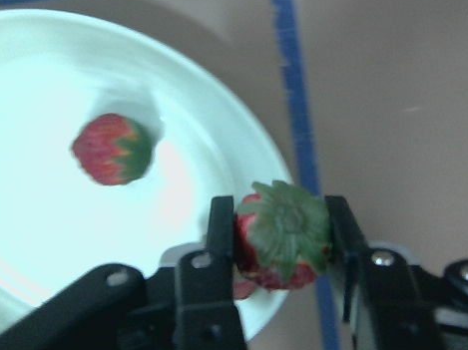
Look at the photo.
Can you tell how far the strawberry at (x=113, y=147) is from the camera (cm)? No need to be exact. Tell me briefly. Answer: I'd estimate 19 cm.
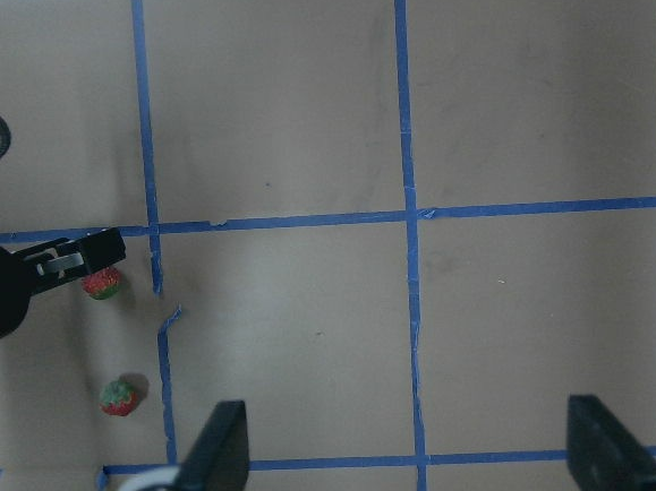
Can you tell how far the strawberry at (x=102, y=284) is from the camera (cm)? No need to be exact. Tell me briefly. Answer: I'd estimate 49 cm.
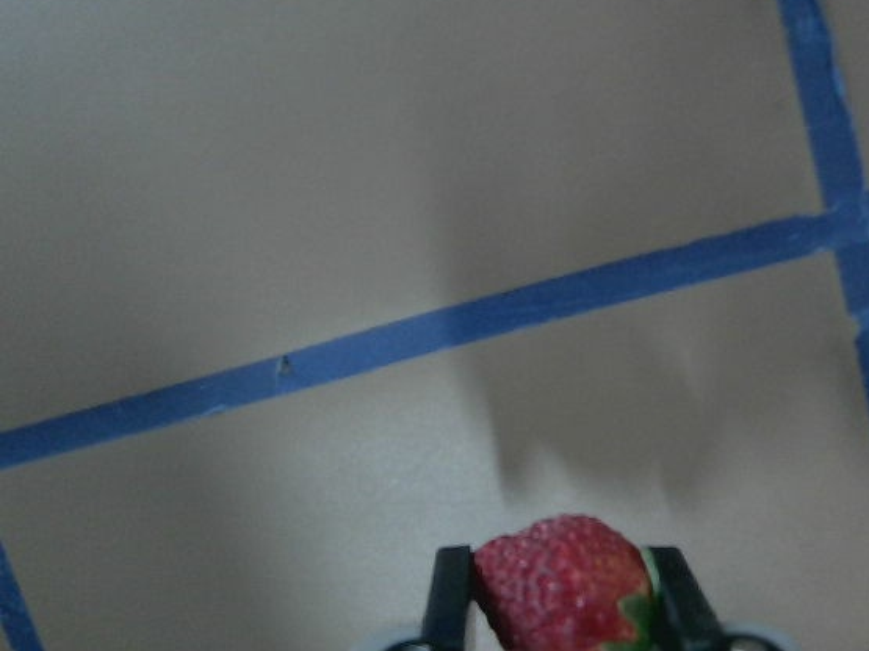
Can you tell how far the strawberry is from the camera (cm)? No need to be exact. Tell me briefly. Answer: I'd estimate 13 cm.
